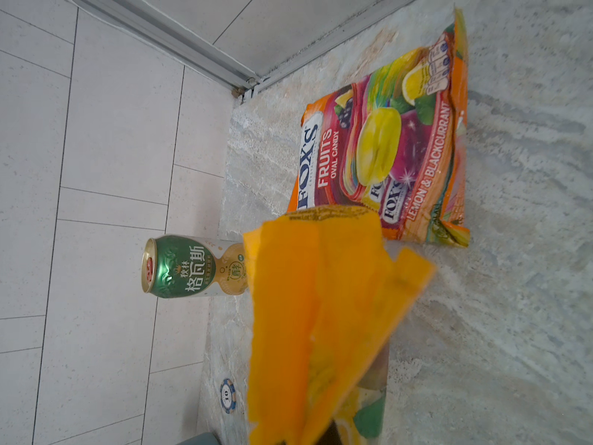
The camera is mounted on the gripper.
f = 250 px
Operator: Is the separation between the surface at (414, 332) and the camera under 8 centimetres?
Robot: nope
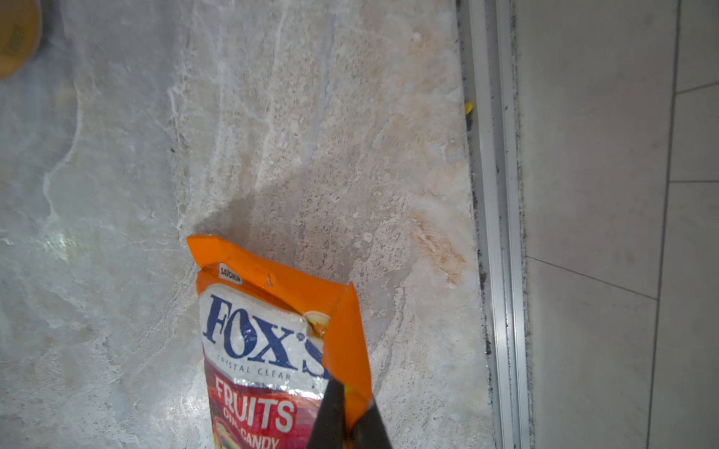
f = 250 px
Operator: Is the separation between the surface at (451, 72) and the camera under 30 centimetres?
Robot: yep
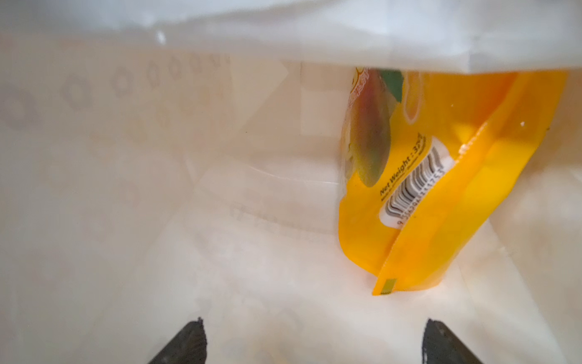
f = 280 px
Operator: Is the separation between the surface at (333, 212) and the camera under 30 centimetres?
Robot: yep
